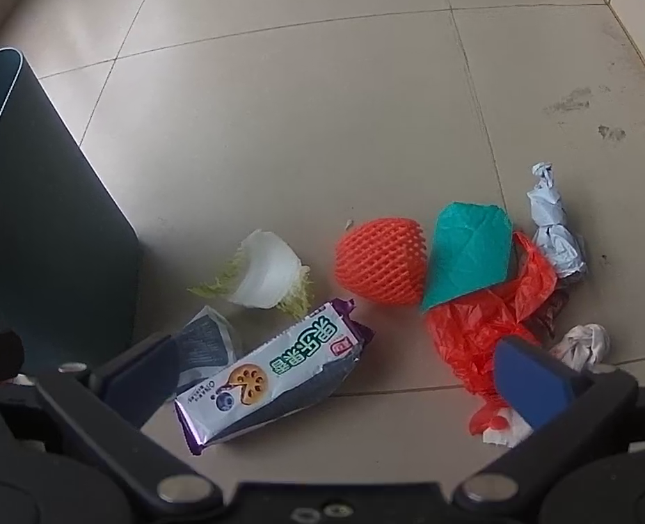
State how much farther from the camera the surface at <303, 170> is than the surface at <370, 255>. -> 138 mm.
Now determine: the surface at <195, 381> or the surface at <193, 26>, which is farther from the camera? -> The surface at <193, 26>.
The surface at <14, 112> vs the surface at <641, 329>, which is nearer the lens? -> The surface at <14, 112>.
